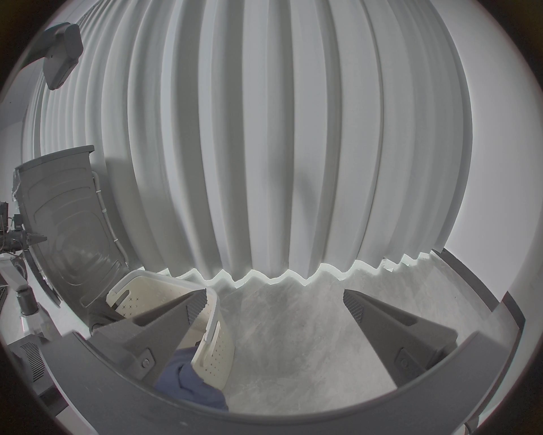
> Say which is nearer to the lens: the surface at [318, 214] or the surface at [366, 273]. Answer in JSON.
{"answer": "surface at [318, 214]"}
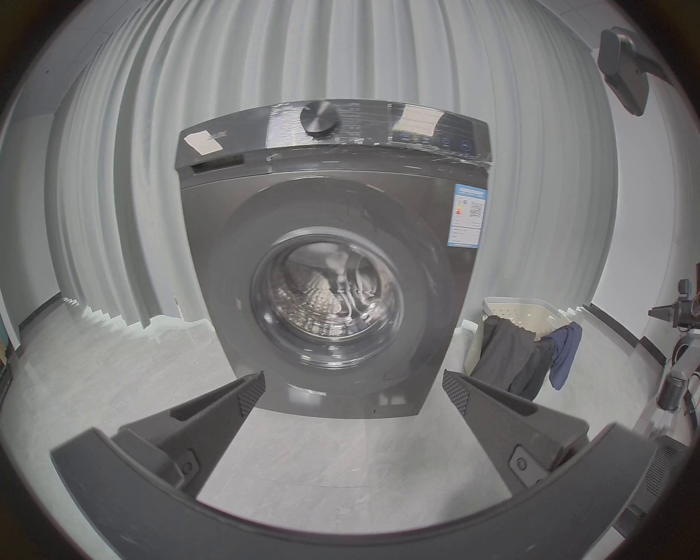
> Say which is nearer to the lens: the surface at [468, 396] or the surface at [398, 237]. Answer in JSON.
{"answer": "surface at [468, 396]"}
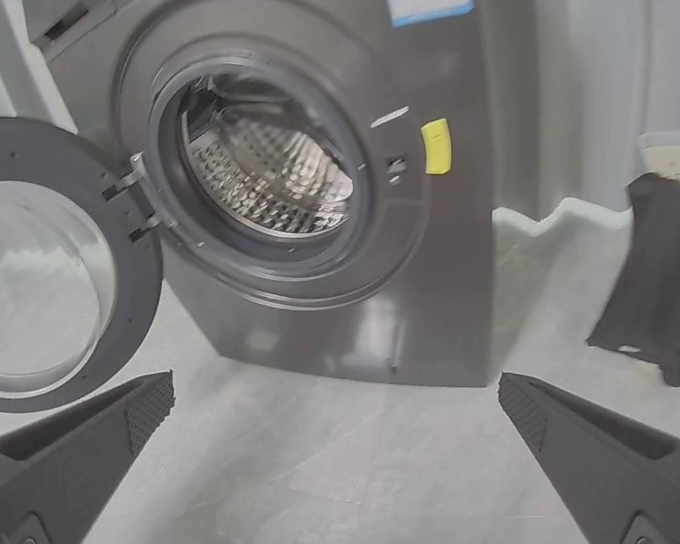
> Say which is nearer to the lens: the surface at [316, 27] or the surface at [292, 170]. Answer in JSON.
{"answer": "surface at [316, 27]"}
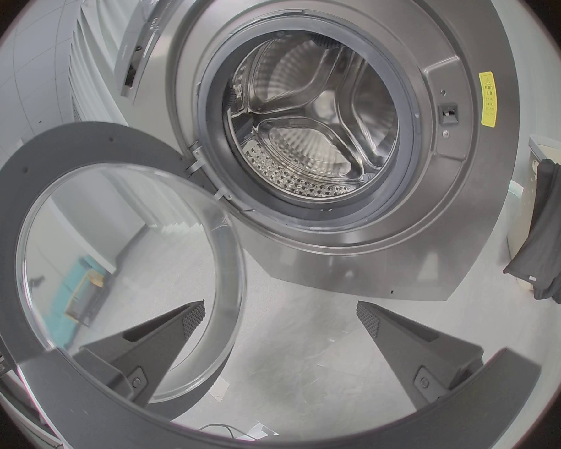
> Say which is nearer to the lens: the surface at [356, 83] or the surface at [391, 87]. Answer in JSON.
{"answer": "surface at [391, 87]"}
